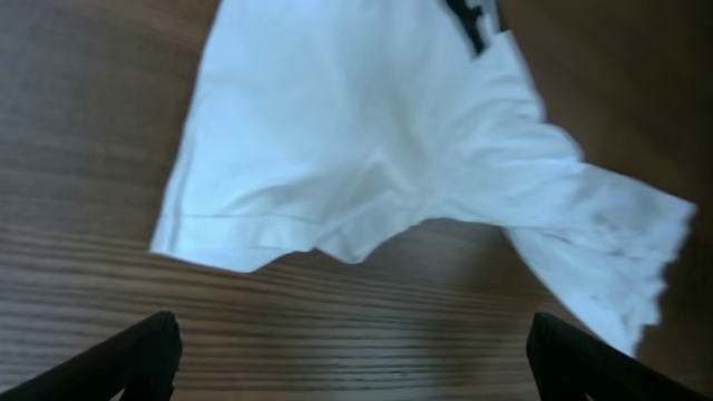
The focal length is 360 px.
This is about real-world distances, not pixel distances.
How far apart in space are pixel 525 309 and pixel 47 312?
0.396 meters

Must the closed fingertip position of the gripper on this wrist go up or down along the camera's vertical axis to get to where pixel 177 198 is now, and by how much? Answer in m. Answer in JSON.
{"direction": "up", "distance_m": 0.035}

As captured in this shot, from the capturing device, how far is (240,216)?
23.6cm

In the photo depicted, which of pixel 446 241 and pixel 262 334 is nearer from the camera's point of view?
pixel 262 334

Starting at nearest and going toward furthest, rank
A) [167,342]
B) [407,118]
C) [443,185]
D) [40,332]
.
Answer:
[167,342] < [40,332] < [407,118] < [443,185]

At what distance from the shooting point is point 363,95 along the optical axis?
265mm

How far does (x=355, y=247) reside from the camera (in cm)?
27.8

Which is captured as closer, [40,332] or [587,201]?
[40,332]

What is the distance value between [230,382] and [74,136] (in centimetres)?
18.1

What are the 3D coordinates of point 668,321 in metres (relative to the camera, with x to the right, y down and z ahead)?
(0.466, 0.180, 0.536)

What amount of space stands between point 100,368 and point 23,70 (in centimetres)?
19.1

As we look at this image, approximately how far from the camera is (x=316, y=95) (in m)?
0.250

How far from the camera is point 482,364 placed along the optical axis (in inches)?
14.23

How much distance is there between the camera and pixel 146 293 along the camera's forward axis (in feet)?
0.711

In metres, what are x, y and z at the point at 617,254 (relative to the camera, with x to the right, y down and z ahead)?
(0.325, 0.066, 0.447)

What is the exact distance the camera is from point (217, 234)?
231mm

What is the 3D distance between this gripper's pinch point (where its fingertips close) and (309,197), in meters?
0.168

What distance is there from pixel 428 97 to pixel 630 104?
0.974 feet

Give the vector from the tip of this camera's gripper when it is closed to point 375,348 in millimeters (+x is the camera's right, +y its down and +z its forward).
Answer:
(16, 88, 204)

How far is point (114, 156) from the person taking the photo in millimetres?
201

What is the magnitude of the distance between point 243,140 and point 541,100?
288 millimetres

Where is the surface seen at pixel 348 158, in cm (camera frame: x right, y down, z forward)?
(-0.7, -3.1, 26.6)

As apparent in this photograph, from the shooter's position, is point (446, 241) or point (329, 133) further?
point (446, 241)

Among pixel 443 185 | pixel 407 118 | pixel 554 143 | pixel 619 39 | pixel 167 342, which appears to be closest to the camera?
pixel 167 342

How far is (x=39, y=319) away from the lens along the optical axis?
19.5cm

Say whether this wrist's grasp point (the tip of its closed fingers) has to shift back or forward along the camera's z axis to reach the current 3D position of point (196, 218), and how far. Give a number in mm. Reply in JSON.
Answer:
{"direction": "forward", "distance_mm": 129}

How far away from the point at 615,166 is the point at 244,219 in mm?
426
